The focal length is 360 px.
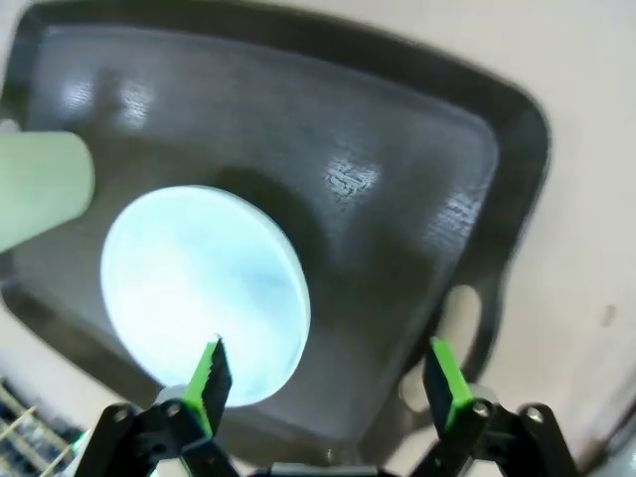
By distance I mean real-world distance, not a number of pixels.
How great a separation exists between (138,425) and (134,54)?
227 mm

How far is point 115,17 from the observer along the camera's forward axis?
188mm

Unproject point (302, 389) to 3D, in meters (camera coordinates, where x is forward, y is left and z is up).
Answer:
(0.234, 0.005, -0.095)

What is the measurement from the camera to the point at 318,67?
169 millimetres

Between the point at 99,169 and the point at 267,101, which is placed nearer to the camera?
the point at 267,101

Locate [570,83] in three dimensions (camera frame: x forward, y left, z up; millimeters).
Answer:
(131, -128, 82)

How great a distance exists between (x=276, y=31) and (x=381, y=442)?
0.268m

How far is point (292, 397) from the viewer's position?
0.789ft

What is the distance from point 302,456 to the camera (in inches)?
9.54

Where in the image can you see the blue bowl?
[204, 288]

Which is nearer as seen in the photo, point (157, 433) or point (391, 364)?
point (157, 433)

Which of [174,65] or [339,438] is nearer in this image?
[174,65]

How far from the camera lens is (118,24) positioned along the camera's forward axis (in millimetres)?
193

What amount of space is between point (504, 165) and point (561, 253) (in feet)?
0.189

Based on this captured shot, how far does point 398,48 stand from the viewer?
0.476 ft

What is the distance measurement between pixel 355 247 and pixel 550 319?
0.120m

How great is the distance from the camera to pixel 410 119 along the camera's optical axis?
16.4 cm

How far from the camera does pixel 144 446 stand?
78mm
